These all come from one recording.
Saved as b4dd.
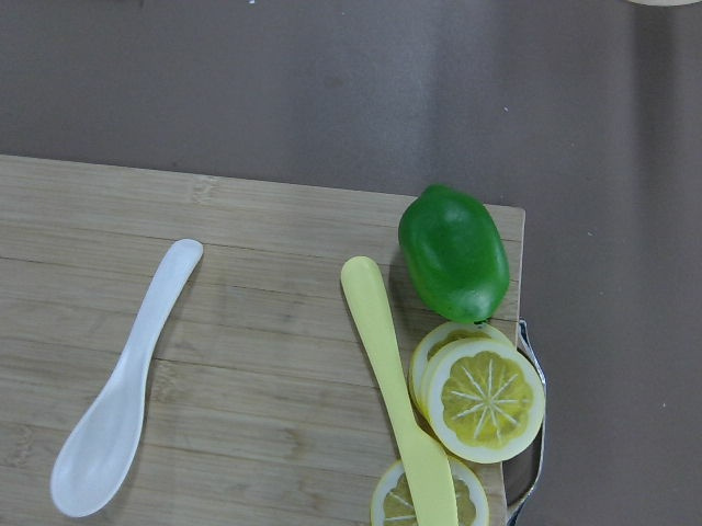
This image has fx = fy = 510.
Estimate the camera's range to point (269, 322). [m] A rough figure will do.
0.28

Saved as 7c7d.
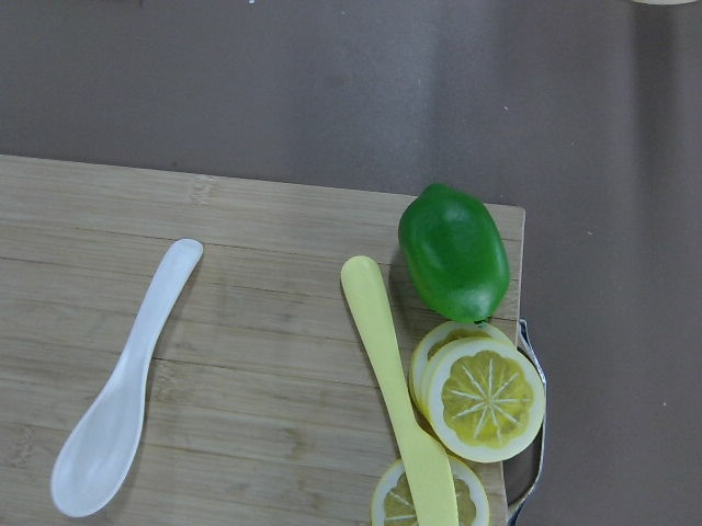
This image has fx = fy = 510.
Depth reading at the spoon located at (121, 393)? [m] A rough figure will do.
0.27

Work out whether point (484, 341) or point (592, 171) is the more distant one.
point (592, 171)

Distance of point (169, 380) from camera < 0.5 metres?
Yes

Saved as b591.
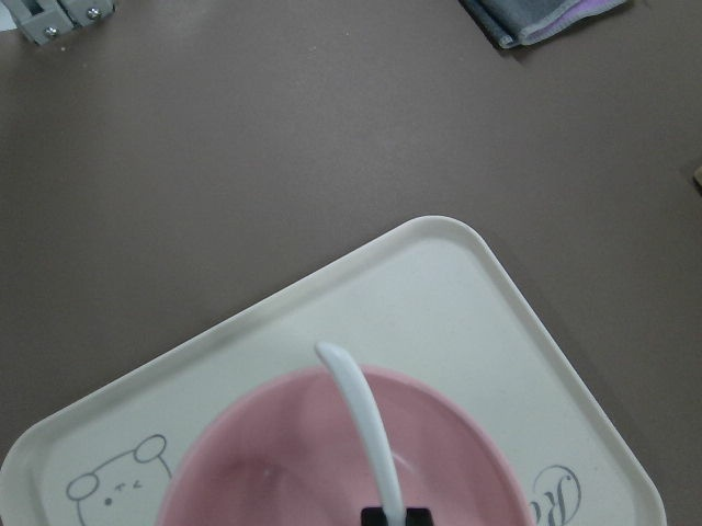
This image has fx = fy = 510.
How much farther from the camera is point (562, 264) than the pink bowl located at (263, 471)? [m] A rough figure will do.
0.07

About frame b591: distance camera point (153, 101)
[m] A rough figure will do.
0.36

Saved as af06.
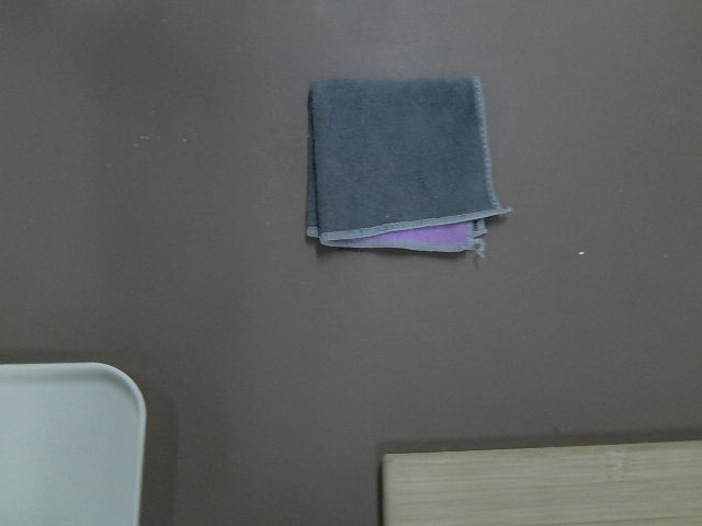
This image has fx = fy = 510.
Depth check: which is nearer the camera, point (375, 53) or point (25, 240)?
point (25, 240)

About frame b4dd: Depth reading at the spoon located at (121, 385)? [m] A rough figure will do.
0.27

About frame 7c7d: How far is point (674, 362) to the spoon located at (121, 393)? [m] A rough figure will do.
0.30

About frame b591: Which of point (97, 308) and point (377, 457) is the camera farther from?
point (97, 308)

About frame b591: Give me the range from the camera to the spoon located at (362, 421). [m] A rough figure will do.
0.17

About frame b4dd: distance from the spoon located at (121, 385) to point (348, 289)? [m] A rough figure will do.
0.13

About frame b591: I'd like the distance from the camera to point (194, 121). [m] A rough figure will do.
0.35

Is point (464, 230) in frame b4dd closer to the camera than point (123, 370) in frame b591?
Yes

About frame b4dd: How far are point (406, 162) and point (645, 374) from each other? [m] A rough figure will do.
0.18

